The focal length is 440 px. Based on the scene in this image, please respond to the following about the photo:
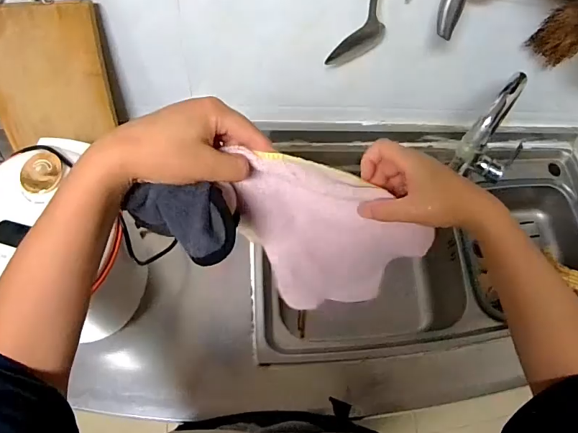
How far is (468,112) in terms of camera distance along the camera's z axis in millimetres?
804

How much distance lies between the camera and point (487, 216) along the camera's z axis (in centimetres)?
38.2

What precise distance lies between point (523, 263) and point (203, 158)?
0.955 feet

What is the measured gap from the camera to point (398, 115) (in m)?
0.810

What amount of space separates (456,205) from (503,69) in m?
0.475

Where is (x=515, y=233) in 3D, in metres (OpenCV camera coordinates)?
(0.208, 0.023, 0.375)

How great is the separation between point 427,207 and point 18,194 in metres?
0.503

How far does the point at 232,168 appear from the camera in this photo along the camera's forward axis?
13.07 inches

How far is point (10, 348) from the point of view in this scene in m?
0.277

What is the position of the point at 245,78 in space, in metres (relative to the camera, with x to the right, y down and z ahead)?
(-0.074, -0.227, 0.706)

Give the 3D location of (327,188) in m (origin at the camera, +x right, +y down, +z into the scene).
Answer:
(0.034, -0.025, 0.392)

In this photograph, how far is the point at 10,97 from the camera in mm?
636

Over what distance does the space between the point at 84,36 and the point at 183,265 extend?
0.439m

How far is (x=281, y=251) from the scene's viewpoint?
1.520ft

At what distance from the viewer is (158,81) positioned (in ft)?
2.302

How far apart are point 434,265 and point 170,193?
0.717 metres

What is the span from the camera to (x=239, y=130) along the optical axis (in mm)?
339

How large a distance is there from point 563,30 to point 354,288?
506mm
